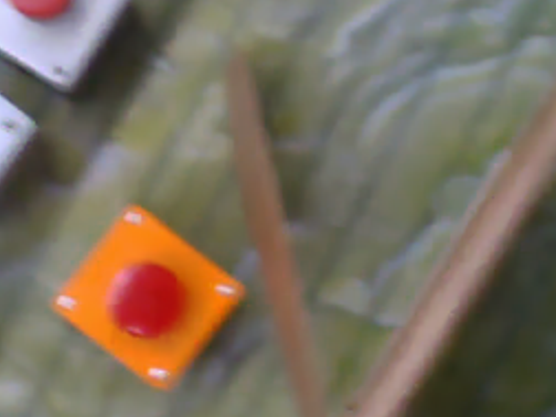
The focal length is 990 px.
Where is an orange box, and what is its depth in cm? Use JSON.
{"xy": [115, 296], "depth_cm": 51.5}
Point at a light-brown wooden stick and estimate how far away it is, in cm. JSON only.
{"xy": [512, 188], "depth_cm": 35.5}
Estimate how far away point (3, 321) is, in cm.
59.7
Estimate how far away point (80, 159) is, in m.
0.600
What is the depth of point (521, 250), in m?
0.612
